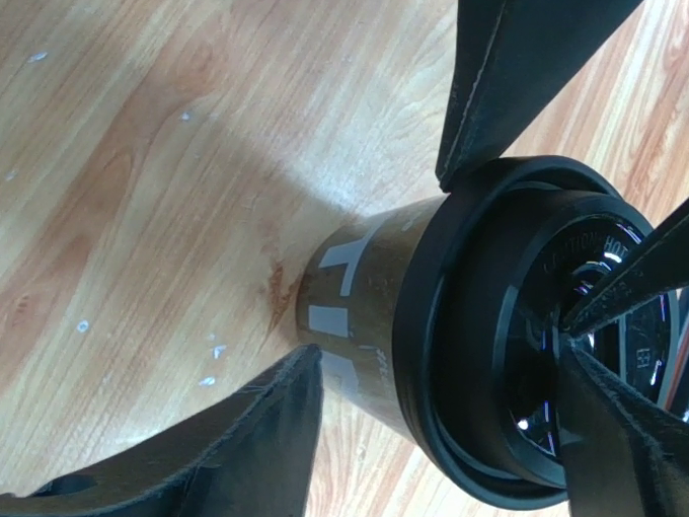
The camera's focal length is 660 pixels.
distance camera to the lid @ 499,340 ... 5.3 in
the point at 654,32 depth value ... 12.6 in
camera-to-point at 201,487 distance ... 3.1 in
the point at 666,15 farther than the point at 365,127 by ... 3.3 in
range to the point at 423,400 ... 5.6 in
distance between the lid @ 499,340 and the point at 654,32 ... 10.3 in
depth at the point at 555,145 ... 11.4 in
